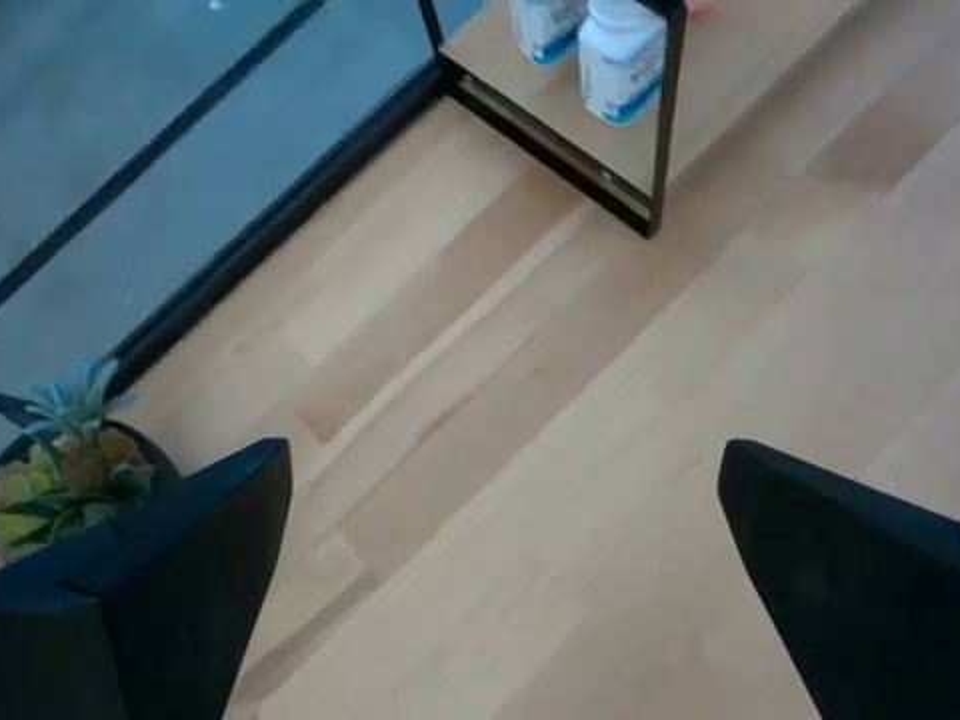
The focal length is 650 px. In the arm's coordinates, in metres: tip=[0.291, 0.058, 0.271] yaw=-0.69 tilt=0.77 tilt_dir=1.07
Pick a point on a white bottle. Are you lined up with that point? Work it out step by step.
White bottle: pixel (623, 33)
Spot straight below the gripper: (553, 596)
Error right in the picture ≈ 0.058 m
Error up in the picture ≈ 0.276 m
Picture right, in the arm's axes = (cos(yaw), sin(yaw)) = (cos(-0.69), sin(-0.69)) = (0.771, -0.637)
Picture up, in the arm's axes = (-sin(yaw), cos(yaw)) = (0.637, 0.771)
Move = error right × picture right + error up × picture up = 0.058 × (0.771, -0.637) + 0.276 × (0.637, 0.771) = (0.221, 0.176) m
New position = tip + move = (0.291, 0.058) + (0.221, 0.176) = (0.512, 0.234) m
Distance to move = √(0.221² + 0.176²) = 0.283 m
Lined up (within 0.02 m)? 0.283 ≥ 0.02, so no
